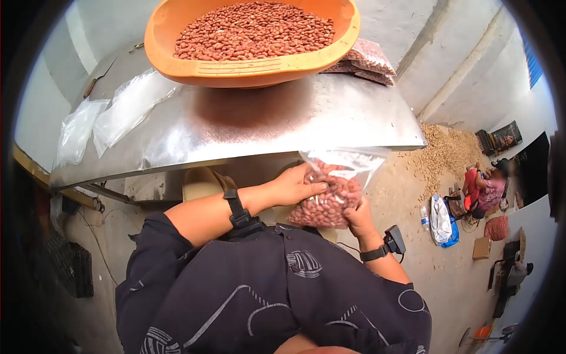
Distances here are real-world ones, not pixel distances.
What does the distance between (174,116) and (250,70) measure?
0.263 m

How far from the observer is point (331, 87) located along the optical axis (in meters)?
0.455

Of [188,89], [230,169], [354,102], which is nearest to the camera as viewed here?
[188,89]

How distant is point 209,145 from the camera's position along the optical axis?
34.7cm

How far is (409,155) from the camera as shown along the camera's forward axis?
4.919 ft

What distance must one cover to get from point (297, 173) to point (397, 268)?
31.6 cm

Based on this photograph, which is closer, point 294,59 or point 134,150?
point 294,59

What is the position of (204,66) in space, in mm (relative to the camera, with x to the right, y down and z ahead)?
(-122, -164, 213)

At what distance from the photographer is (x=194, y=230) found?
249 millimetres

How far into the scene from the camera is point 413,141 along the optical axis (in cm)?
44.5

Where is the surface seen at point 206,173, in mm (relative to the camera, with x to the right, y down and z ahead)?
(-243, -11, 513)

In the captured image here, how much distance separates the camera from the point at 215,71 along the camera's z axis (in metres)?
0.215

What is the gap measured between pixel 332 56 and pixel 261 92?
21.3cm

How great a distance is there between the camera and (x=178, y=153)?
335 millimetres

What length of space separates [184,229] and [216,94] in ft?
1.086

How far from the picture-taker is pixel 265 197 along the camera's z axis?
0.306 m

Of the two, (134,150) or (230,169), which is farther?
(230,169)

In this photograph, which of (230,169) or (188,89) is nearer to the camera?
(188,89)

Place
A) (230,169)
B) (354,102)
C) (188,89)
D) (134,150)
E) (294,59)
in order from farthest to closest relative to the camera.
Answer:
(230,169)
(354,102)
(188,89)
(134,150)
(294,59)

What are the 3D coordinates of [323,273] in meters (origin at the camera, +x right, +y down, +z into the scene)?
(0.048, 0.126, 0.208)

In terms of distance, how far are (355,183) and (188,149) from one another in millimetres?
348

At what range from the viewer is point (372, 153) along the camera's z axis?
0.307 meters

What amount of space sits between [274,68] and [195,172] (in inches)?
16.11
